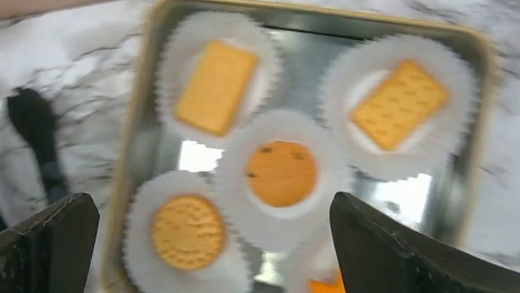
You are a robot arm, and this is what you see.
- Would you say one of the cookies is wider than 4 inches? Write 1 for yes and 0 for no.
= 0
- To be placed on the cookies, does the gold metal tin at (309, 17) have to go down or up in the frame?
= down
